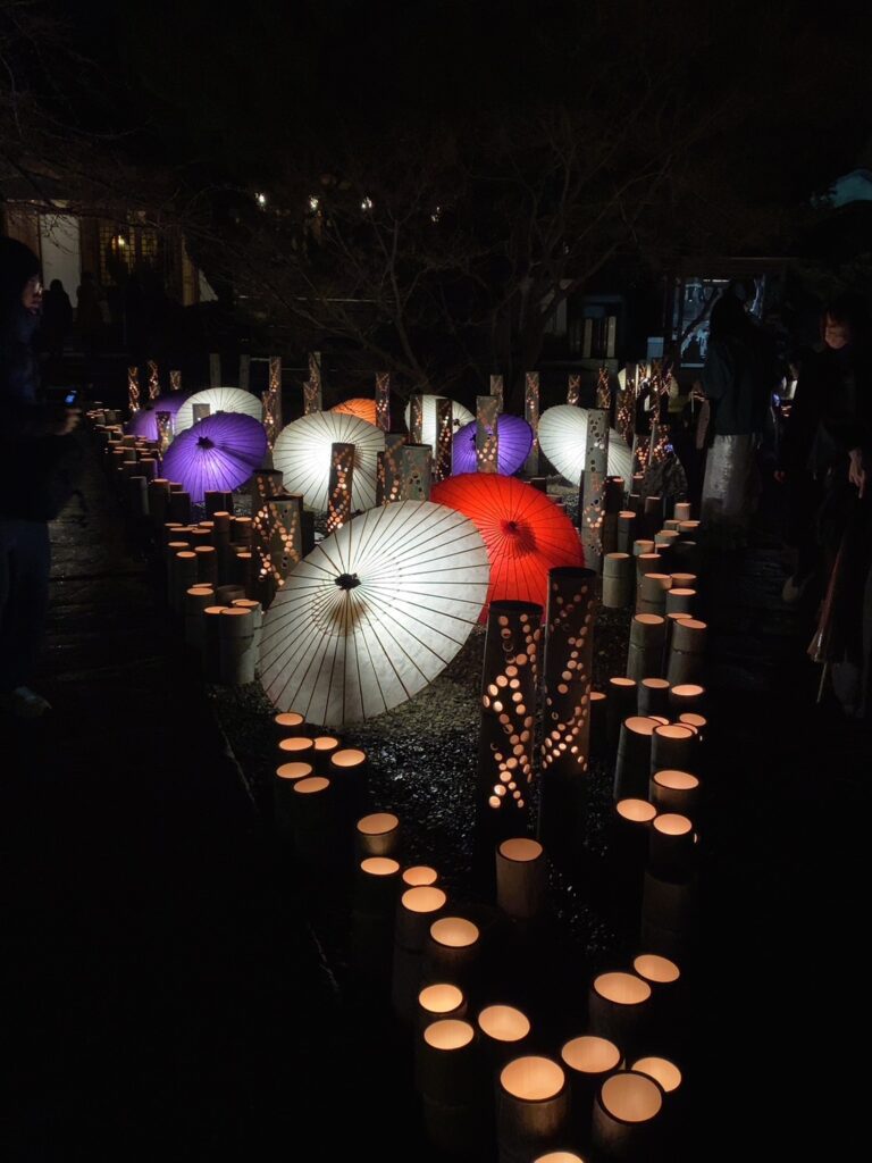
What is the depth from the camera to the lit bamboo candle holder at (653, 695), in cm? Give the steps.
Edge pixels: (653, 678), (653, 716)
Real size across the line of sight ≈ 13.6 cm
Apparent size = 716 - 678 = 38 px
Focal length ≈ 930 px
Depth = focal length * real size / apparent size = 930 * 13.6 / 38 = 332.8 cm
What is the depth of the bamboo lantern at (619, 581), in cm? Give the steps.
Edge pixels: (619, 552), (617, 610)
Real size across the line of sight ≈ 32.9 cm
Apparent size = sqrt((619 - 617)^2 + (610 - 552)^2) = 58 px
Depth = focal length * real size / apparent size = 930 * 32.9 / 58 = 527.5 cm
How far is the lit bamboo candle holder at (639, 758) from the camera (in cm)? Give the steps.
Edge pixels: (641, 716), (628, 798)
Real size across the line of sight ≈ 26.6 cm
Apparent size = sqrt((641 - 628)^2 + (798 - 716)^2) = 83 px
Depth = focal length * real size / apparent size = 930 * 26.6 / 83 = 298.0 cm
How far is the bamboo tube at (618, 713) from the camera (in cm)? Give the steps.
Edge pixels: (614, 677), (614, 747)
Real size across the line of sight ≈ 26.1 cm
Apparent size = 747 - 677 = 70 px
Depth = focal length * real size / apparent size = 930 * 26.1 / 70 = 346.8 cm
